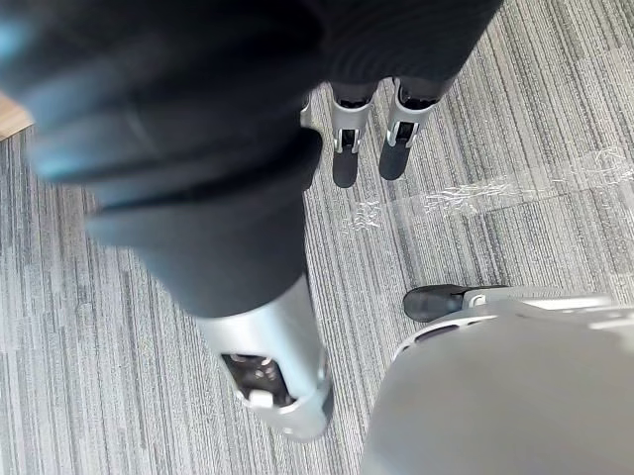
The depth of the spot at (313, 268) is 60.8 centimeters.
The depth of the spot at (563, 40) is 50.2 centimeters.
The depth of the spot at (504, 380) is 13.0 centimeters.
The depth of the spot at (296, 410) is 7.2 centimeters.
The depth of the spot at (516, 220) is 50.5 centimeters.
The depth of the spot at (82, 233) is 83.4 centimeters.
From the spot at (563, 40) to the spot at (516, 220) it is 31.8 centimeters.
